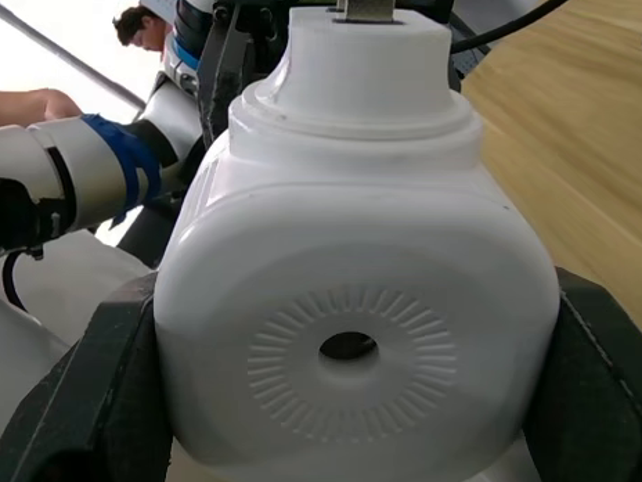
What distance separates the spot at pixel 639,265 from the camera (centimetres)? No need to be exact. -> 38cm.
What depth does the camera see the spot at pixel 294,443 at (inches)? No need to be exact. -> 3in.
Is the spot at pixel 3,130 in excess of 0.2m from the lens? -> Yes.
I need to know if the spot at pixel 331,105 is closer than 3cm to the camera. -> No.
